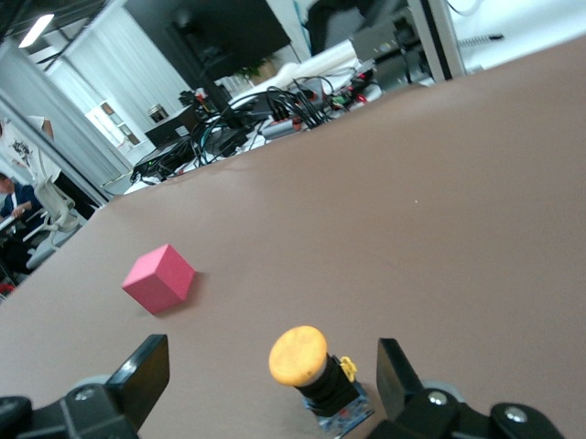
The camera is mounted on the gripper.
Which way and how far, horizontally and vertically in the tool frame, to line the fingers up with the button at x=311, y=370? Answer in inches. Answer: right by 0.7 in, then down by 0.8 in
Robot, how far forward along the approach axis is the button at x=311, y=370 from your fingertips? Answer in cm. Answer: 2.6 cm
